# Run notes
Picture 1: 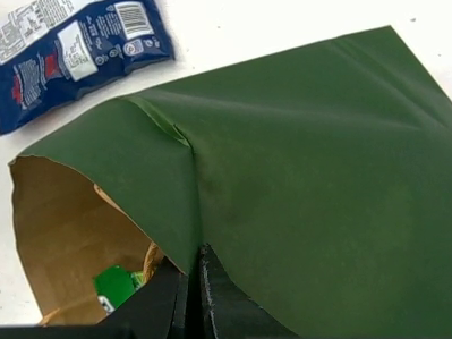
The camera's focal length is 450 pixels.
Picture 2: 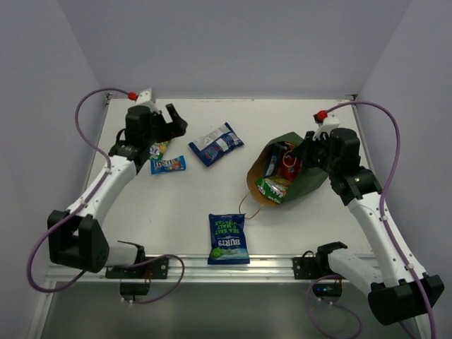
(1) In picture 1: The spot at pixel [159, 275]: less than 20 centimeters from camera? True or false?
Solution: true
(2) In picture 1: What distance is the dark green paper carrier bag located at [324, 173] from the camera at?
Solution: 19.3 centimeters
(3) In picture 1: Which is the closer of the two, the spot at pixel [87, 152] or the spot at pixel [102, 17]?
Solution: the spot at pixel [87, 152]
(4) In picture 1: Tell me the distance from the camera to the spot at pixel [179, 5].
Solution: 46.5 centimeters
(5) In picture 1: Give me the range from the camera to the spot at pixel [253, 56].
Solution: 43.3 centimeters
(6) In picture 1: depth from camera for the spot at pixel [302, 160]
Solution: 18.8 centimeters
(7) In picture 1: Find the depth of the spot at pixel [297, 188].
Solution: 18.0 centimeters
